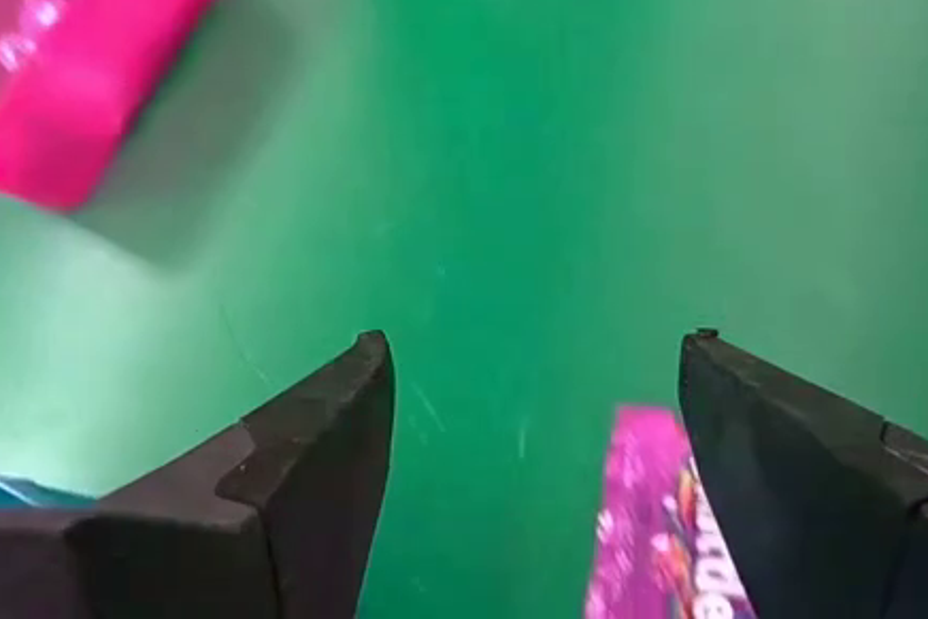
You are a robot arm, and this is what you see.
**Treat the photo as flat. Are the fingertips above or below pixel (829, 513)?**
above

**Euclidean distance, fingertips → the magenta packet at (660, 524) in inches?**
5.2 inches

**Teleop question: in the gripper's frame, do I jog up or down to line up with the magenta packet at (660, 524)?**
down

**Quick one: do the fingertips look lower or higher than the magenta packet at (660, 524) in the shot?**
higher

